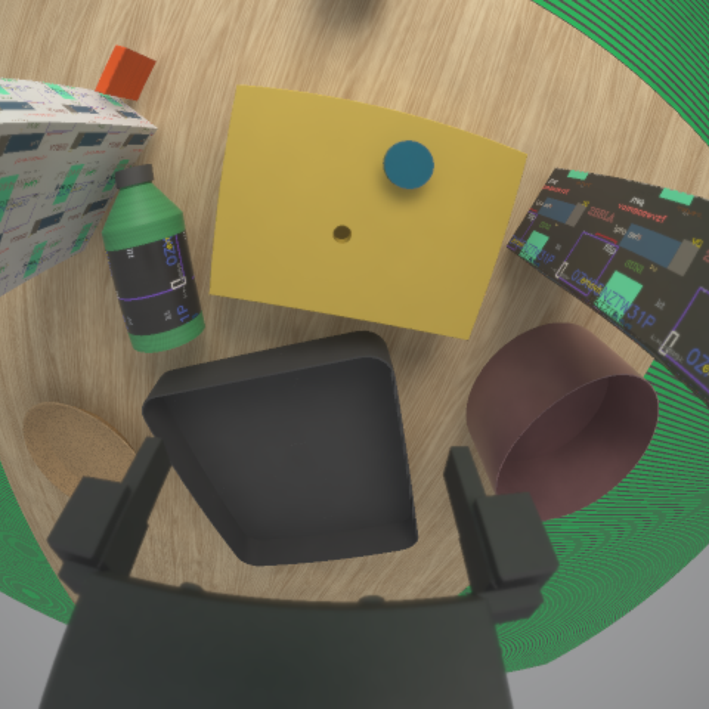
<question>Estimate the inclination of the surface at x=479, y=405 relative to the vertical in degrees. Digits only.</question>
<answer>0</answer>
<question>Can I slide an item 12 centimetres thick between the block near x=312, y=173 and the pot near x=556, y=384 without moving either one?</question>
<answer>no</answer>
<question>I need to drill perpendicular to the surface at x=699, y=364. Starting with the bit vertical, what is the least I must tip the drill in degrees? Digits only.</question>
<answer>90</answer>
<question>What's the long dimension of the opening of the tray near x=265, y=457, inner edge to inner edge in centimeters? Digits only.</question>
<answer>29</answer>
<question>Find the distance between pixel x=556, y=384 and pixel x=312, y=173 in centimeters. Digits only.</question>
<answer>24</answer>
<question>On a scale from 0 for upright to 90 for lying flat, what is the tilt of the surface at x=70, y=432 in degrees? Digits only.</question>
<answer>90</answer>
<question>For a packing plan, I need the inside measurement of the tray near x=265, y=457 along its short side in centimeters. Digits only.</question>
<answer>23</answer>
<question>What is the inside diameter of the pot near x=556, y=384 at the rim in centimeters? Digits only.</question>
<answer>18</answer>
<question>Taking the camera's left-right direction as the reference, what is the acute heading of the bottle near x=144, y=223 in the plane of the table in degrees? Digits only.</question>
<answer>87</answer>
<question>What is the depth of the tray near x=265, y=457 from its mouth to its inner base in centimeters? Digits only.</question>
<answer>4</answer>
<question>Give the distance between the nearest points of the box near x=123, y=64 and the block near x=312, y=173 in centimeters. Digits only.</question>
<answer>9</answer>
